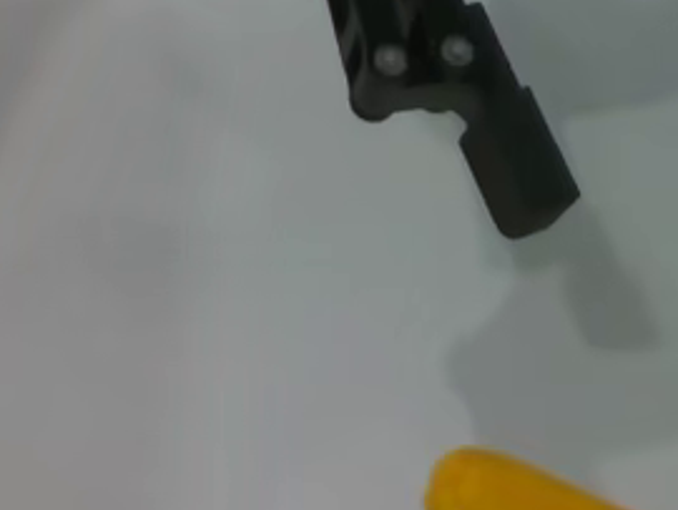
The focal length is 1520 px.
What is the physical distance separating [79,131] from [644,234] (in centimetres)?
12.9

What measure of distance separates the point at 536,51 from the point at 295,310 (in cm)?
8.6

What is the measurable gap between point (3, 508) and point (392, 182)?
0.104 m

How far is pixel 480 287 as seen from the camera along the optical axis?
1.051 ft

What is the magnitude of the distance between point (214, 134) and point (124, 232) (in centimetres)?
3.1

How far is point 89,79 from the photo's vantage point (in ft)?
1.171

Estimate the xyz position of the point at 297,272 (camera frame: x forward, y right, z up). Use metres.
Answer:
(0.326, -0.009, -0.004)

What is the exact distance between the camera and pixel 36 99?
0.355 meters

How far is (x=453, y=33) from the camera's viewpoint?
0.217 meters

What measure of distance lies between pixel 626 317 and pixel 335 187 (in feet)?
0.232

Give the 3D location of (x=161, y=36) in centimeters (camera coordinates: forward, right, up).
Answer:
(36.1, -4.1, 5.2)

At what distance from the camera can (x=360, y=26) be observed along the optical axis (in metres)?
0.217

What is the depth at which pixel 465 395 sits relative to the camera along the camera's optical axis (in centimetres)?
30.8

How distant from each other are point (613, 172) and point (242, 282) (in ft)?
0.278

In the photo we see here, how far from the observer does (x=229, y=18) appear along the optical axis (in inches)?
14.30

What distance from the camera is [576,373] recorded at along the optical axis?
308 millimetres

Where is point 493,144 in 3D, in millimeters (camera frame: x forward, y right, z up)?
(222, 23, 16)

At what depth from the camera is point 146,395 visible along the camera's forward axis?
31.4cm
